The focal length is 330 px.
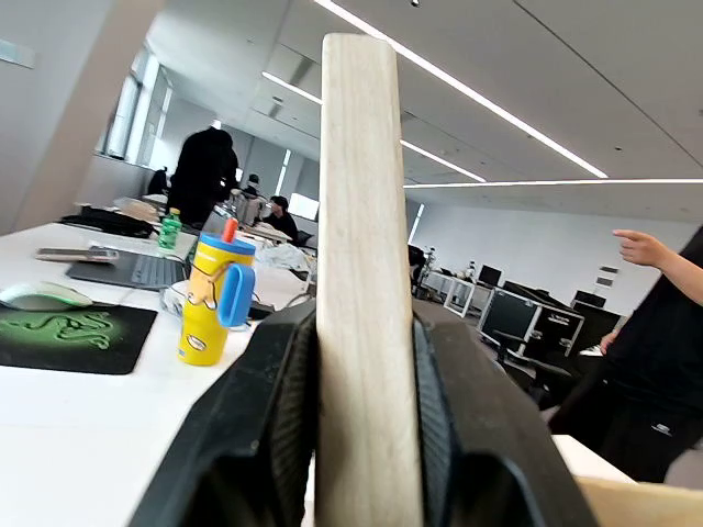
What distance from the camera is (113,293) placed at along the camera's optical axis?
0.709 meters

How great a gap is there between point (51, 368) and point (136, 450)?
0.636 feet

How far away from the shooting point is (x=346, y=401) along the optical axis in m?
0.071

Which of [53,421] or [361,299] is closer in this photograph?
[361,299]

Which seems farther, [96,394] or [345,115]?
[96,394]

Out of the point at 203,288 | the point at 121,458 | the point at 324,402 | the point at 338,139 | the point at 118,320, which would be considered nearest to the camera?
the point at 324,402

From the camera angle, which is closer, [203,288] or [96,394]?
[96,394]

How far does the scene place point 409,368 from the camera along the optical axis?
2.89 inches

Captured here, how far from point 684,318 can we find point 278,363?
4.254 feet

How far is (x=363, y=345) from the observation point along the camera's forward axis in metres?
0.074

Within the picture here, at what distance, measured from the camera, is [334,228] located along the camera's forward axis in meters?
0.085

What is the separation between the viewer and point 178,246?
1.332 meters

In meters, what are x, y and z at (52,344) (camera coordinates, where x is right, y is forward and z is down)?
(-0.436, 0.472, 0.080)

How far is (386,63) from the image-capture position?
0.103 m

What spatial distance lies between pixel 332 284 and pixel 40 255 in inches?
39.47

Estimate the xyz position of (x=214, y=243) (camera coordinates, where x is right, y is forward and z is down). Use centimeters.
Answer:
(-21.6, 49.8, -6.7)

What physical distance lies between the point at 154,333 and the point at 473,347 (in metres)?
0.664

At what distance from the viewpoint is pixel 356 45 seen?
10.5 centimetres

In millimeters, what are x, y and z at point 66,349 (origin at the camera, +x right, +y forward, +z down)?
(-414, 471, 88)

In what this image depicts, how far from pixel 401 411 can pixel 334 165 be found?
66mm

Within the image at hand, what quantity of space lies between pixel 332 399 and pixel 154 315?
0.719 metres

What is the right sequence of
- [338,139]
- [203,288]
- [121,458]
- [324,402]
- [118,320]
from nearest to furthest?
[324,402]
[338,139]
[121,458]
[203,288]
[118,320]

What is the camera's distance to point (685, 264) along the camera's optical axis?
891 mm
